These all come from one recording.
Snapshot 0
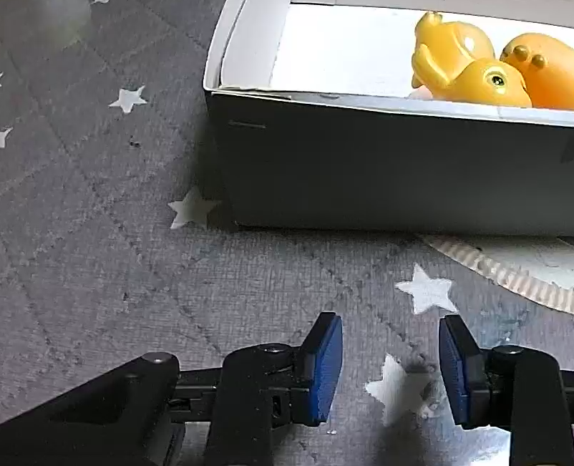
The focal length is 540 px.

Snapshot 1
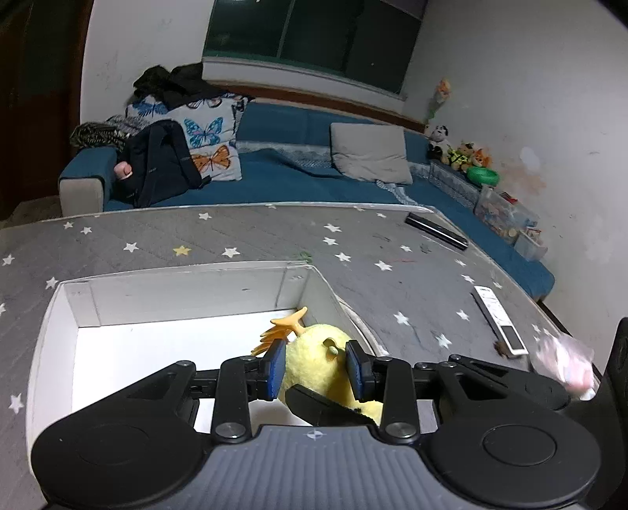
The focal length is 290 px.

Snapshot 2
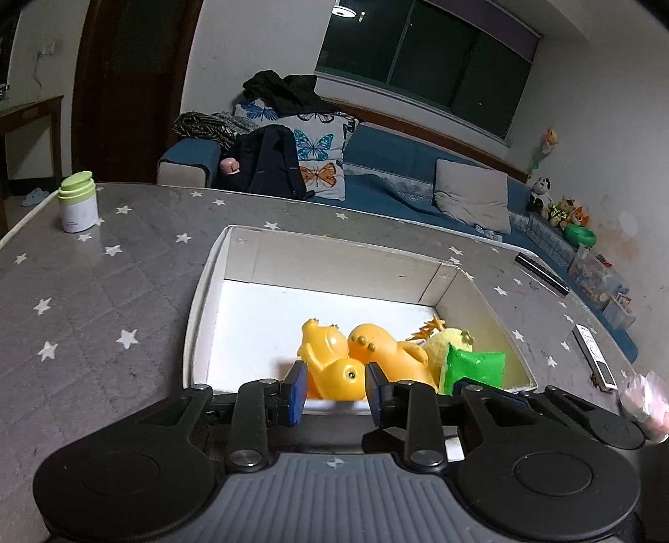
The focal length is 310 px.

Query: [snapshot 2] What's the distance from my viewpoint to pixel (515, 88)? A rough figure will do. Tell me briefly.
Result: Roughly 2221mm.
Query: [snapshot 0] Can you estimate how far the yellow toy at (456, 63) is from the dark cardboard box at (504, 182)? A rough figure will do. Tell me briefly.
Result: My estimate is 56mm.
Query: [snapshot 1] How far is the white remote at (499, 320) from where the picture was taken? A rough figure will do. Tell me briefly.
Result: The white remote at (499, 320) sits about 426mm away.
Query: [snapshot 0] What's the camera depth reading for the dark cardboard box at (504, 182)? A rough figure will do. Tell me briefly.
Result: Close to 183mm.
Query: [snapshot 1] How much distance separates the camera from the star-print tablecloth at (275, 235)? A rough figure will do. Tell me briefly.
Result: Maybe 489mm.
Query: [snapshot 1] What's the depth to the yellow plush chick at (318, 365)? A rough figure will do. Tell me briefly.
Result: 152mm, roughly.
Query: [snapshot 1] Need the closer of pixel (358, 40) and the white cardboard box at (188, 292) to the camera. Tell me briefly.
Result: The white cardboard box at (188, 292), it seems.
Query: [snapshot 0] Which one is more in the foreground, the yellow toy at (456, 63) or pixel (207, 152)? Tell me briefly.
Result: The yellow toy at (456, 63), I think.
